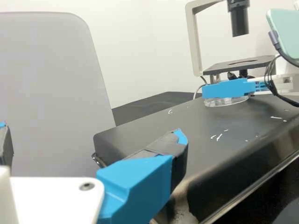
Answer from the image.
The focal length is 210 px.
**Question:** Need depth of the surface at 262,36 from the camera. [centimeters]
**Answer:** 93.5

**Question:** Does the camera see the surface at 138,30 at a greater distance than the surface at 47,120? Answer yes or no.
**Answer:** yes

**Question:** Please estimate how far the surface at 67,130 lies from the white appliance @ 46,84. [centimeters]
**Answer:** 9.7

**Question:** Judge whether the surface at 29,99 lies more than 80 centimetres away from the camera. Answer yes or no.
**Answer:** no

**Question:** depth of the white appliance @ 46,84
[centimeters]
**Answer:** 39.6

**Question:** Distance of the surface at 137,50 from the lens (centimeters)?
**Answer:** 140.6

